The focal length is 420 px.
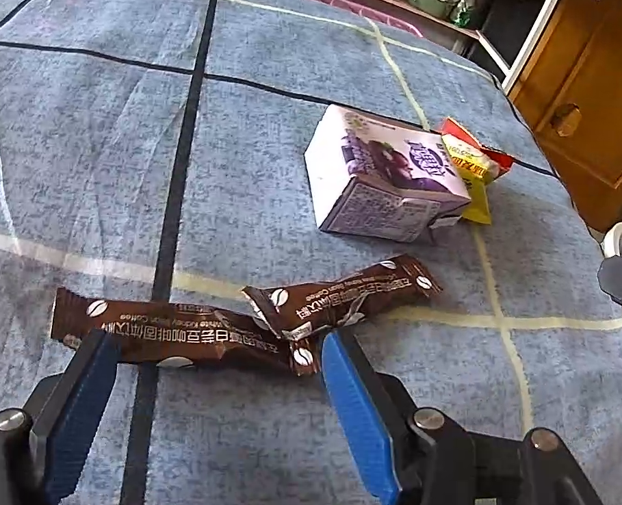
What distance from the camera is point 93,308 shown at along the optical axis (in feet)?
0.414

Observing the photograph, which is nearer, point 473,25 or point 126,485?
point 126,485

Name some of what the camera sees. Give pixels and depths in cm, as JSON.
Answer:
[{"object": "purple-and-white milk carton", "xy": [385, 179], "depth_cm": 18.3}, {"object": "yellow snack wrapper", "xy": [477, 165], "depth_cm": 23.2}]

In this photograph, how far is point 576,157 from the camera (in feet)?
4.126

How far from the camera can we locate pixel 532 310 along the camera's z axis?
21.8 centimetres

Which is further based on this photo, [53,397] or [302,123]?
[302,123]

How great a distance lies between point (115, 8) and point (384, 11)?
106.8 cm

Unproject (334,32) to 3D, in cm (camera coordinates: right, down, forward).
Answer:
(3.0, -20.4, 35.7)

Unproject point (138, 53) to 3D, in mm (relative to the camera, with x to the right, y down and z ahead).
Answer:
(-110, -133, 240)

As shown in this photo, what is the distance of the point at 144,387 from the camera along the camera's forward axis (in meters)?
0.125

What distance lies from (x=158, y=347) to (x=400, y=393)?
0.254ft

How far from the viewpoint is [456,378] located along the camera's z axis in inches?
6.75

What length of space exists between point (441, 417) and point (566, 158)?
1.522m

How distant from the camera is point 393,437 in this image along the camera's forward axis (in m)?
0.076

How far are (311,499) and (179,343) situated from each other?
68mm

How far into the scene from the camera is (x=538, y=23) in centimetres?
83.4

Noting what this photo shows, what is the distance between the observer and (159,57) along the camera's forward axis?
0.244 m

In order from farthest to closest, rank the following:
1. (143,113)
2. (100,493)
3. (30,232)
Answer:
(143,113) > (30,232) > (100,493)
